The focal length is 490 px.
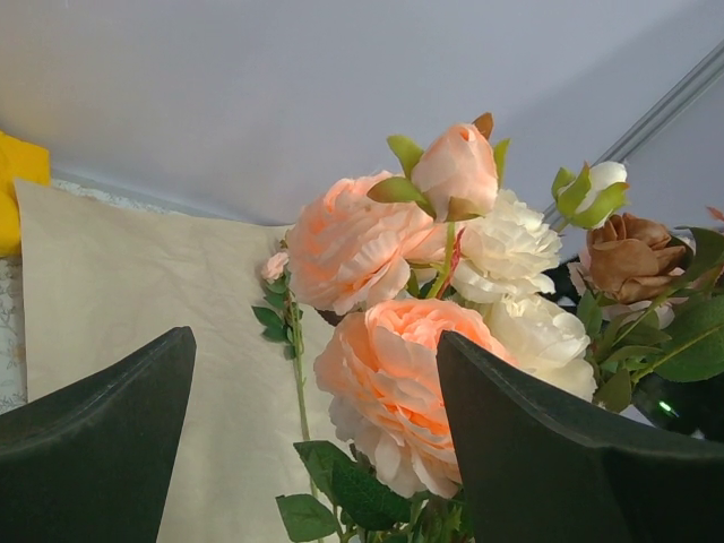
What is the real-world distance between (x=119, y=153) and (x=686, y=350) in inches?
29.20

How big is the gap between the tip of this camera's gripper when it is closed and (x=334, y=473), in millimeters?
97

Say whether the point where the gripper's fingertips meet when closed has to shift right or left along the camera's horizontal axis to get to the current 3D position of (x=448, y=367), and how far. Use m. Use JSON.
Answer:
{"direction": "right", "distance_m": 0.038}

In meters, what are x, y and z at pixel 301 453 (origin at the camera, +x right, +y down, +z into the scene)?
(-0.029, 0.087, 0.231)

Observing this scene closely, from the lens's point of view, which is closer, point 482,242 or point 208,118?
point 482,242

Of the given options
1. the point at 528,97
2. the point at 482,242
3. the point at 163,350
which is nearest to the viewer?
the point at 163,350

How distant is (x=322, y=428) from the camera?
0.650 m

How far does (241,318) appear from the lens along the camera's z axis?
70.1 centimetres

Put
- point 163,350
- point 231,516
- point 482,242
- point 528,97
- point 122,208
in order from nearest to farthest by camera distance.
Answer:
point 163,350 < point 482,242 < point 231,516 < point 122,208 < point 528,97

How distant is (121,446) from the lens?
0.092 meters

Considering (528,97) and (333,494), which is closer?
(333,494)

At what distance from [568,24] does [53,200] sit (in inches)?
31.40

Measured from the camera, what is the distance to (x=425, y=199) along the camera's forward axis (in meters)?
0.155

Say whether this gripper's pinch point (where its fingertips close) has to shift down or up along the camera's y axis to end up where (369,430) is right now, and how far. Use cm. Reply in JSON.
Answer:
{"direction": "down", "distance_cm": 3.6}

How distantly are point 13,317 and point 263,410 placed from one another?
30.9 centimetres

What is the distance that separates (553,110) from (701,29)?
0.849ft

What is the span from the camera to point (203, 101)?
0.696 metres

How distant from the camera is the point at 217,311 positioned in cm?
68.3

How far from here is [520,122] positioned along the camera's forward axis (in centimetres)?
89.6

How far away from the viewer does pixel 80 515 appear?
7.6 cm

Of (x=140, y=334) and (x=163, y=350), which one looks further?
(x=140, y=334)

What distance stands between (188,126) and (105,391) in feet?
2.319

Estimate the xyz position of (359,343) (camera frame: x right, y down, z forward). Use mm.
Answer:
(-1, 26, 178)

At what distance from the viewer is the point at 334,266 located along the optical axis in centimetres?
17.8

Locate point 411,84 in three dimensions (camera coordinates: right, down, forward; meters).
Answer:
(0.076, -0.295, 0.775)

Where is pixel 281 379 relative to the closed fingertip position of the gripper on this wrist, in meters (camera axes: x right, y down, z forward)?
(-0.099, 0.129, 0.517)

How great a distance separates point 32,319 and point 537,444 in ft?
1.846
